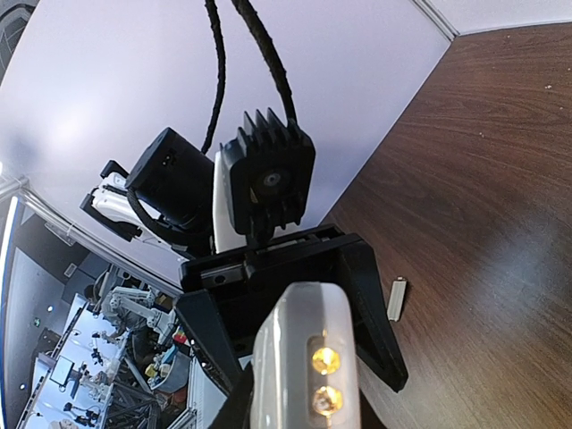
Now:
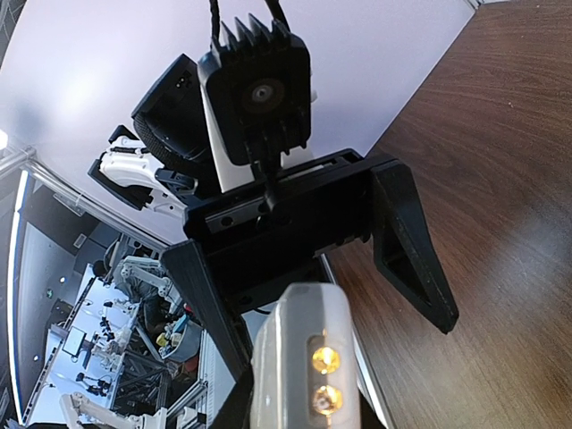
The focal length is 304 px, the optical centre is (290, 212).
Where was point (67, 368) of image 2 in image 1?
[54, 398]
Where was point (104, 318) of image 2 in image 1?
[95, 350]
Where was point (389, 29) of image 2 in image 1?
[367, 65]
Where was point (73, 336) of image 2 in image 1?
[61, 365]
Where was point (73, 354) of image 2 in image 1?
[61, 383]
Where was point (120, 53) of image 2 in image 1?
[111, 88]
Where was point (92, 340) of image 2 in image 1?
[80, 370]
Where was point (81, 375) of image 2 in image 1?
[69, 405]
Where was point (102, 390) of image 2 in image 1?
[90, 420]
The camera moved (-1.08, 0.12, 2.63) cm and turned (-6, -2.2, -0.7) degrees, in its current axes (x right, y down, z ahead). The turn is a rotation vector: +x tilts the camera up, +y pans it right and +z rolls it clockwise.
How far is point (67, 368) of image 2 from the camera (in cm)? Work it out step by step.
In image 1: (54, 398)
Lens distortion: too large to triangulate
Estimated depth ≈ 249.6 cm
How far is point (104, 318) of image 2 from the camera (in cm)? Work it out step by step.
In image 1: (95, 350)
Lens distortion: too large to triangulate
Estimated depth ≈ 313.5 cm
